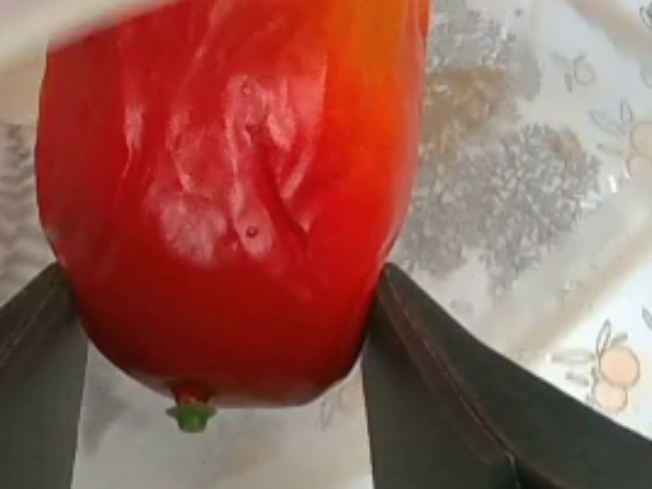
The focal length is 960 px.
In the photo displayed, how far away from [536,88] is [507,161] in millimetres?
22

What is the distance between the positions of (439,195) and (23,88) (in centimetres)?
11.7

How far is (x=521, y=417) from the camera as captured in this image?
0.090m

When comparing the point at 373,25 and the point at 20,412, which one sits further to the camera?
the point at 373,25

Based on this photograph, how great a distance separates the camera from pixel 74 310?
0.129 metres

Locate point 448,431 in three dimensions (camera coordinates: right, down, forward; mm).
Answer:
(11, 17, 89)

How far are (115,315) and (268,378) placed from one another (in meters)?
0.022

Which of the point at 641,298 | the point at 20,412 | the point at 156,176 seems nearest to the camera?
the point at 20,412

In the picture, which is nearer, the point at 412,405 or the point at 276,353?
the point at 412,405

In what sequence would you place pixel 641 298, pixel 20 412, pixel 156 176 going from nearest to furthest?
pixel 20 412, pixel 156 176, pixel 641 298

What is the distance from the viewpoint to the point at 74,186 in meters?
0.125

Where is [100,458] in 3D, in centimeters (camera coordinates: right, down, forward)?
(-5.7, 5.4, 24.2)

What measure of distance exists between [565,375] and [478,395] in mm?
162

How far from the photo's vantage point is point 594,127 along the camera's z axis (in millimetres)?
260

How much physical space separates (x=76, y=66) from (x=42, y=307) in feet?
0.112

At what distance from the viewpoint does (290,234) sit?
124 millimetres

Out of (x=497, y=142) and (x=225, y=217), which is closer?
(x=225, y=217)

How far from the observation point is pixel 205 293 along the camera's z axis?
12.3cm

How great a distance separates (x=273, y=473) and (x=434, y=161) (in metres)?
0.090

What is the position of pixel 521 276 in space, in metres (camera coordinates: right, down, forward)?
(0.050, 0.008, 0.253)

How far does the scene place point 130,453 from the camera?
243mm

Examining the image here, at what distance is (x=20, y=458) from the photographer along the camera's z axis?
98 millimetres

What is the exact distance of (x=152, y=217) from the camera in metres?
0.122
